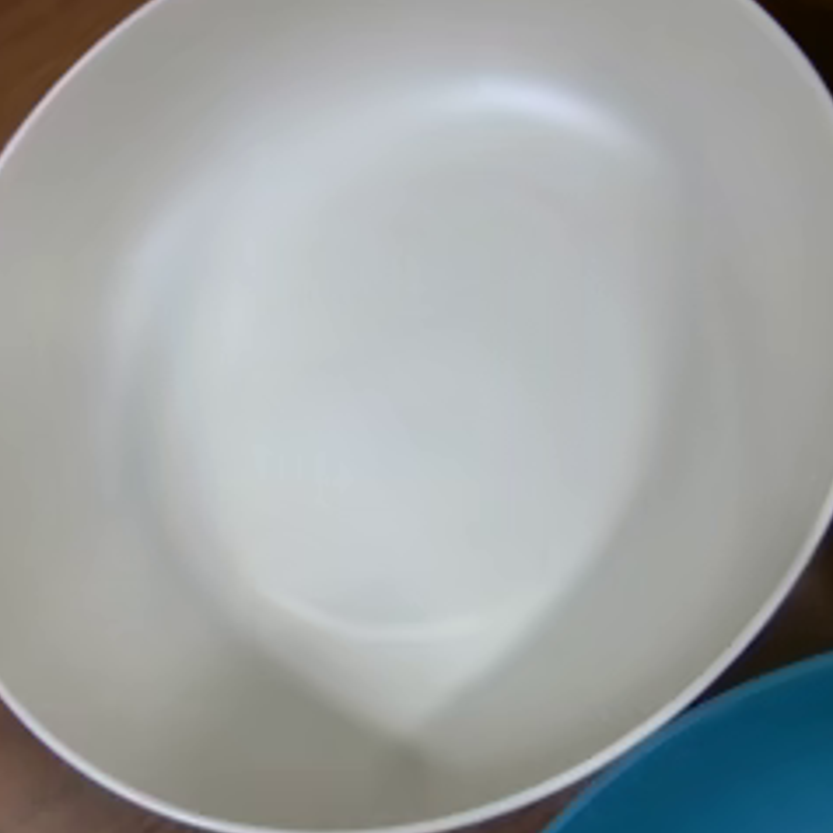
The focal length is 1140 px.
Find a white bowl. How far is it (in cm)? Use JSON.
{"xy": [404, 320], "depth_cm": 27.7}
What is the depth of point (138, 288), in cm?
28.5
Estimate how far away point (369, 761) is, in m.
0.230
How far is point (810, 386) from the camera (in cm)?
21.5
